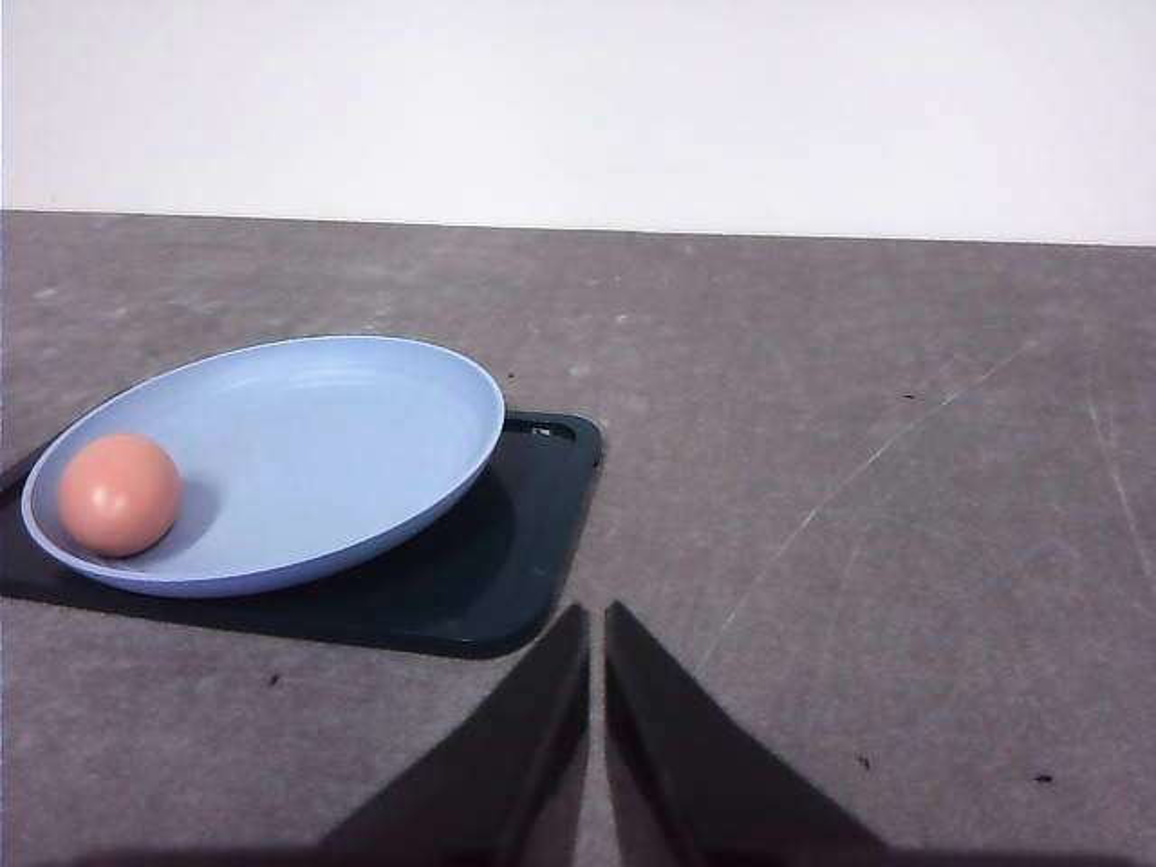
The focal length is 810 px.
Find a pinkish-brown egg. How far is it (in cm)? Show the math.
Pixel: (121, 494)
Endpoints: (121, 432), (121, 557)
Span in the image = 557 - 432 = 125 px
Real span ≈ 5.2 cm
Depth = focal length × real span / span in the image = 810 × 5.2 / 125 = 33.7 cm
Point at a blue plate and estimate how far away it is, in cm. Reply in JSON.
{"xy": [344, 443], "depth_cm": 39.4}
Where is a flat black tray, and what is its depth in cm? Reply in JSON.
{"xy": [526, 540], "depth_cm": 33.9}
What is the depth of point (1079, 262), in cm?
64.1
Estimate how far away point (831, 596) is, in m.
0.315
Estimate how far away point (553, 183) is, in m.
0.713
